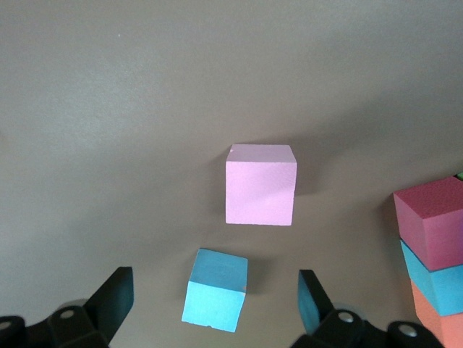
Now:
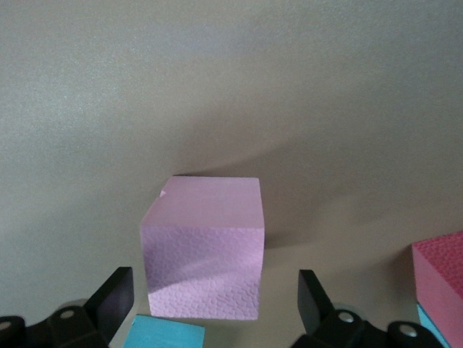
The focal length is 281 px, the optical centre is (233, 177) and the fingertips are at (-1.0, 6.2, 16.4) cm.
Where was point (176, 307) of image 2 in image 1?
[242, 215]
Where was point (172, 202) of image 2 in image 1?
[240, 153]
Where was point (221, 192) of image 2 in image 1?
[267, 150]
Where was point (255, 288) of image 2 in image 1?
[290, 202]
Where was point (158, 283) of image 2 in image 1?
[233, 199]
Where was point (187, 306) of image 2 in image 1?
[248, 215]
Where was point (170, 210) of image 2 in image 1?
[240, 156]
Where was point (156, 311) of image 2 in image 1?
[229, 219]
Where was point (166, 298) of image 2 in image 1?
[236, 209]
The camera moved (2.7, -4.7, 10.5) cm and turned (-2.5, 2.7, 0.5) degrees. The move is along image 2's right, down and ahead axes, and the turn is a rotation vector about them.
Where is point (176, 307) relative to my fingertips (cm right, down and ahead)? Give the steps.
Same point in image 1: (242, 215)
Lens distortion: small
Corrected for the turn = (242, 215) rotated by (2.5, -2.7, -0.5) degrees = (229, 203)
Disparity in y = 203 − 307 = -104 px
Pixels from centre = 203 − 177 = 26 px
Depth = (focal length × move down − pixels from centre × move ahead) / disparity = (281 × (-4.7) − 26 × 10.5) / (-104) = (-1320.7 − 273) / (-104) = -1593.7 / (-104) = 15.3 cm
Right of the camera = (x − centre x) × depth / focal length = (176 − 233) × 15.3 / 281 = -3.1 cm
Down from the camera = (y − centre y) × depth / focal length = (307 − 177) × 15.3 / 281 = 7.1 cm
From the fingertips = (right, down, depth) − fingertips = (-3.1, 7.1, 15.3) − (-1.0, 6.2, 16.4) = (-2.1, 0.9, -1.1) cm
Between the fingers? maybe
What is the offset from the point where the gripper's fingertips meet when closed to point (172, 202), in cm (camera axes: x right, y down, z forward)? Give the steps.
Same point in image 1: (240, 153)
Lens distortion: small
Corrected for the turn = (240, 153) rotated by (2.5, -2.7, -0.5) degrees = (226, 141)
Disparity in y = 141 − 202 = -61 px
Pixels from centre = 141 − 177 = -36 px
Depth = (focal length × move down − pixels from centre × move ahead) / disparity = (281 × (-4.7) − (-36) × 10.5) / (-61) = (-1320.7 − (-378)) / (-61) = -942.7 / (-61) = 15.5 cm
Right of the camera = (x − centre x) × depth / focal length = (172 − 233) × 15.5 / 281 = -3.4 cm
Down from the camera = (y − centre y) × depth / focal length = (202 − 177) × 15.5 / 281 = 1.4 cm
From the fingertips = (right, down, depth) − fingertips = (-3.4, 1.4, 15.5) − (-1.0, 6.2, 16.4) = (-2.4, -4.8, -0.9) cm
Between the fingers? no
